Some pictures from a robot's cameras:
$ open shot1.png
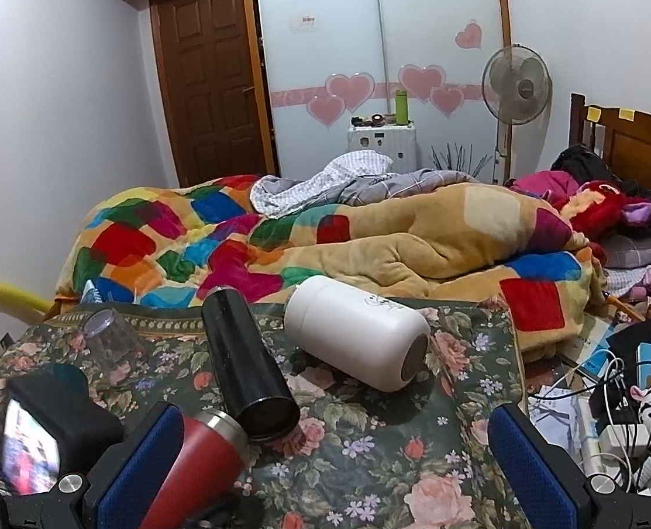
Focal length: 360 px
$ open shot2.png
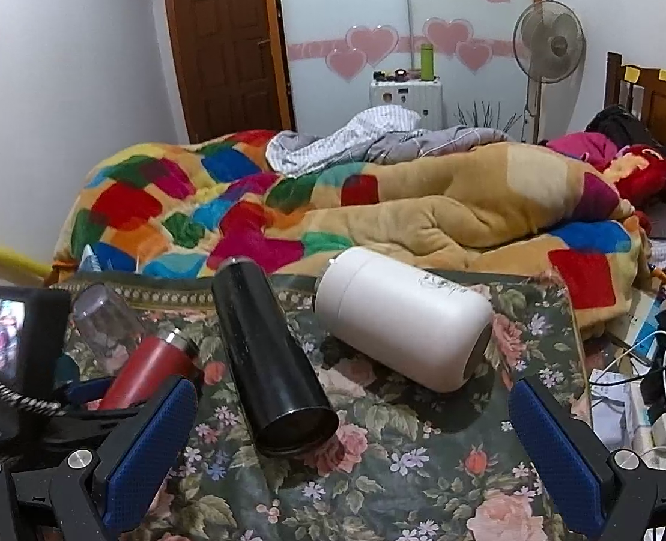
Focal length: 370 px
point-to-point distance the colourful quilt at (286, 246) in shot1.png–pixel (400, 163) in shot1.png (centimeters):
116.9
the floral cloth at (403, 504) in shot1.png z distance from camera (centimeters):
22.8
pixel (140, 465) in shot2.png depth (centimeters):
7.4
